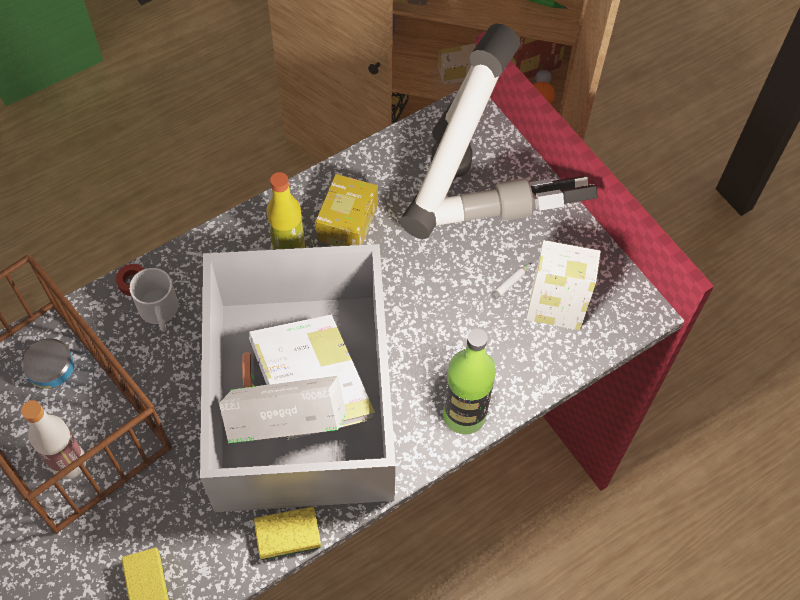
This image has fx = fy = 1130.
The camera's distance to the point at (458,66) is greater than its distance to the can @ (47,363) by 1.07 m.
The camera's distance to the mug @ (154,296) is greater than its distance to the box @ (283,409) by 0.30 m.
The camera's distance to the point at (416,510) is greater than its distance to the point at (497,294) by 0.78 m.
